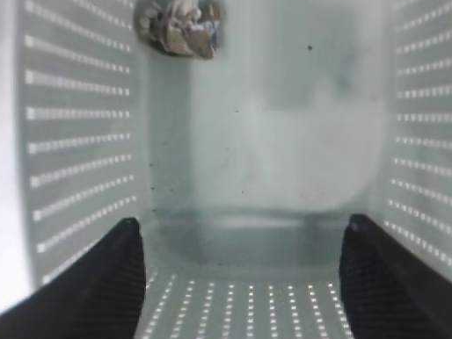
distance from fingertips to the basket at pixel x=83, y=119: 93 mm
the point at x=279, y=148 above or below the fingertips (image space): above
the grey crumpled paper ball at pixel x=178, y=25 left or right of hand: left
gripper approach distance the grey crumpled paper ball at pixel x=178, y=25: 107 mm
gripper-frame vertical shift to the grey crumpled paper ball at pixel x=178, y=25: 38 mm up
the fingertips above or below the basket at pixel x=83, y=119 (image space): below
